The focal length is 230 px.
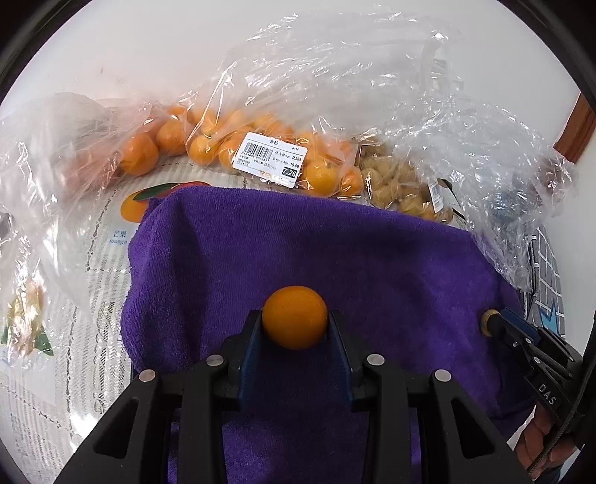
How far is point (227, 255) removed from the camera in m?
0.14

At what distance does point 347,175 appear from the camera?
191mm

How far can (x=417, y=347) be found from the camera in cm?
14.3

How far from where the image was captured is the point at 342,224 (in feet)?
0.51

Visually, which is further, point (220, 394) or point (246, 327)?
point (246, 327)

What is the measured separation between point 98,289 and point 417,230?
0.25m

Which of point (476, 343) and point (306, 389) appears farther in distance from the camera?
point (476, 343)

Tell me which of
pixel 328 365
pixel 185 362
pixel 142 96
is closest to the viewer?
pixel 185 362

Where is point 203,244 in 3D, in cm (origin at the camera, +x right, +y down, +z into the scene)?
(-5.6, -0.8, 13.3)

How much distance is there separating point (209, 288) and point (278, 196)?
71 mm

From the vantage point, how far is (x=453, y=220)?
0.632ft

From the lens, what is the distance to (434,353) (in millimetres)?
143

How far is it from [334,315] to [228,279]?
0.224 ft

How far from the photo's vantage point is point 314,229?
0.15 meters

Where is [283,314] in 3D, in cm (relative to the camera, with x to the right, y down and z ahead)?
(-0.5, 2.6, 10.5)

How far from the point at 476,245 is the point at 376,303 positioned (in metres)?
0.13

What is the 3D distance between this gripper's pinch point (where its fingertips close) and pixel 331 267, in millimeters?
49

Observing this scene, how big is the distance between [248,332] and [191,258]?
0.193ft

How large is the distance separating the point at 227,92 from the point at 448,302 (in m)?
0.28

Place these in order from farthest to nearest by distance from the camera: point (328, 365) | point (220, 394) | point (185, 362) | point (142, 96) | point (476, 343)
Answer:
1. point (142, 96)
2. point (476, 343)
3. point (328, 365)
4. point (185, 362)
5. point (220, 394)

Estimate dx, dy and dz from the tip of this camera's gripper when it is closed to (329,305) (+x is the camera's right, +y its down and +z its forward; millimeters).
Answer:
(23, -4, 15)

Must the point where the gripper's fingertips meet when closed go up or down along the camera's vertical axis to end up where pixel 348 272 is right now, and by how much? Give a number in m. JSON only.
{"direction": "up", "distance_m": 0.025}

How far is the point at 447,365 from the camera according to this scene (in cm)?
13.8

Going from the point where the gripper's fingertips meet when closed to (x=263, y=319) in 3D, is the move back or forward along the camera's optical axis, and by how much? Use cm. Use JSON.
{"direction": "back", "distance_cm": 2.0}

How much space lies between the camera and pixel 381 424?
46mm

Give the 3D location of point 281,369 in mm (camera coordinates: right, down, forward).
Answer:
(-7, 63, 119)
